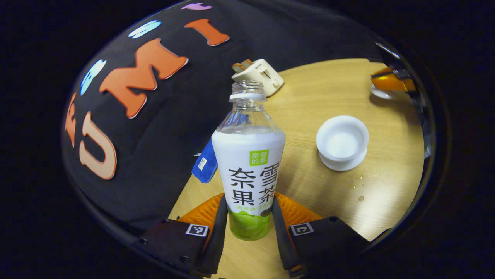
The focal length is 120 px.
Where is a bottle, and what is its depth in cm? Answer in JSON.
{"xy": [248, 138], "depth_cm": 7.7}
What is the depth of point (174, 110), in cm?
45.3
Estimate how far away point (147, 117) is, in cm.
38.1
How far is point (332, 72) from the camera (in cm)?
31.5
